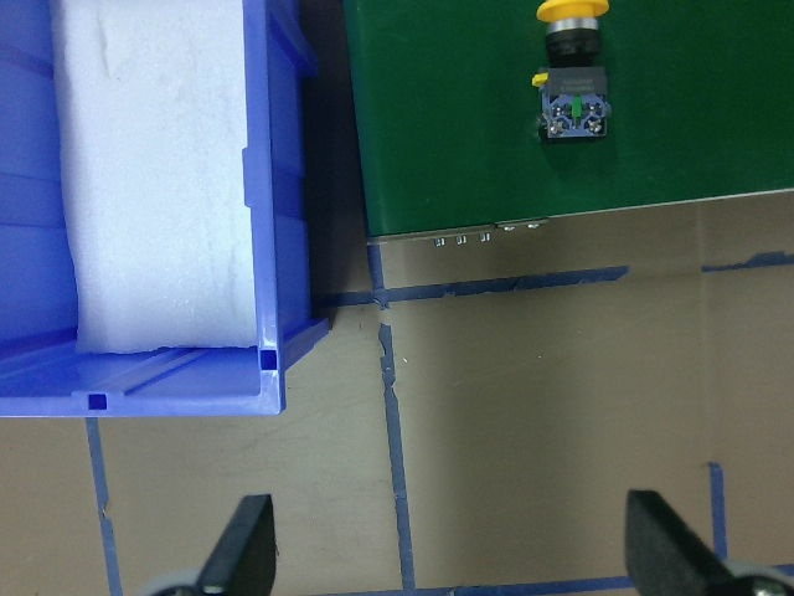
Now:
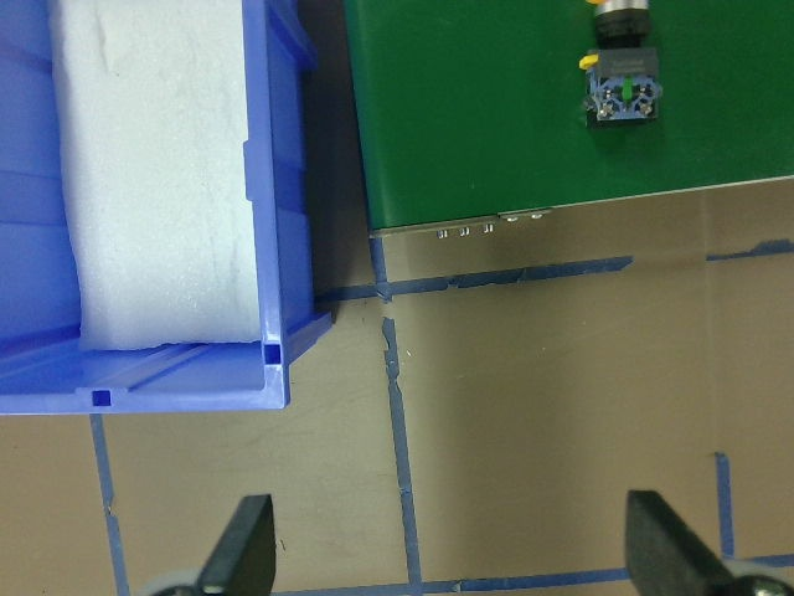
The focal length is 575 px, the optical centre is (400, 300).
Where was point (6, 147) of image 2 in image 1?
[7, 149]
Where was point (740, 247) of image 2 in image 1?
[735, 259]
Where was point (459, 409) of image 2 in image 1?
[454, 416]
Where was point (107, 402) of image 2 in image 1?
[103, 406]
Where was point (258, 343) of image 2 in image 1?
[255, 348]
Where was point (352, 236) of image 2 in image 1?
[350, 242]
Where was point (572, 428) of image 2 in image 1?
[567, 437]
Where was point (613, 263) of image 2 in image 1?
[609, 273]
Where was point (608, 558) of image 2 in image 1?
[605, 566]
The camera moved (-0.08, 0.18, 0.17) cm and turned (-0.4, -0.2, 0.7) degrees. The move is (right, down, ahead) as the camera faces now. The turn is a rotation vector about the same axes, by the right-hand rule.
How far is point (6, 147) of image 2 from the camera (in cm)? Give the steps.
Same point in image 1: (7, 149)
Lens distortion: small
Without the rotation = (7, 149) rotated by (0.4, 0.2, -0.7) degrees = (7, 150)
Shift in y = 150 − 147 = 3 px, too small to triangulate
Depth by eye ≈ 36.7 cm
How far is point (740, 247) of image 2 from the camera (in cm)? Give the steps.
Same point in image 1: (735, 259)
Lens distortion: small
Without the rotation = (735, 259) rotated by (0.4, 0.2, -0.7) degrees = (737, 251)
Shift in y = 251 − 247 = 4 px, too small to triangulate
Depth by eye ≈ 41.7 cm
